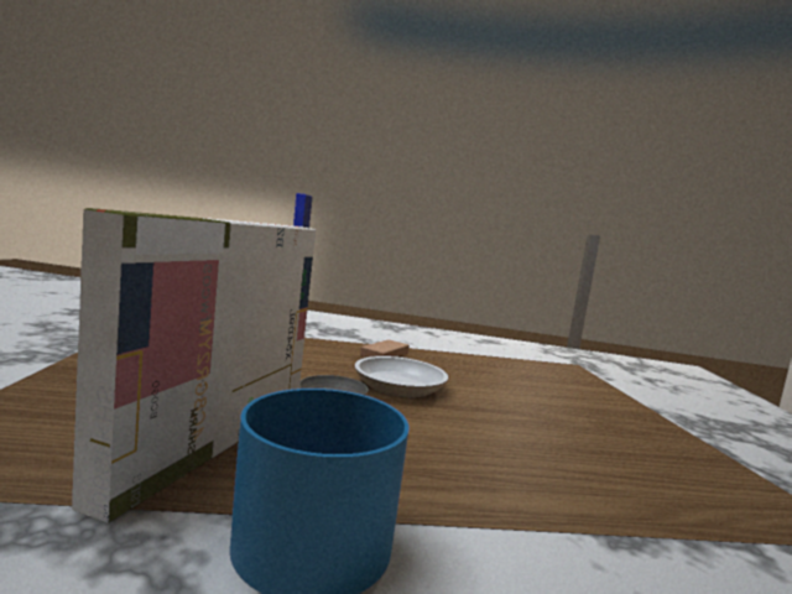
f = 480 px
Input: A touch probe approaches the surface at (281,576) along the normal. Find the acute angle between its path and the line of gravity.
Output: 90 degrees
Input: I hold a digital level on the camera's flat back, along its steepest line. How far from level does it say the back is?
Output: 82 degrees
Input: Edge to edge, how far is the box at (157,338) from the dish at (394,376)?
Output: 6.1 cm
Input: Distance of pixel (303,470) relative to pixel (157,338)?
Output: 9.1 cm
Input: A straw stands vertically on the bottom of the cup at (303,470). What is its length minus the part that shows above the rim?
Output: 5.0 cm
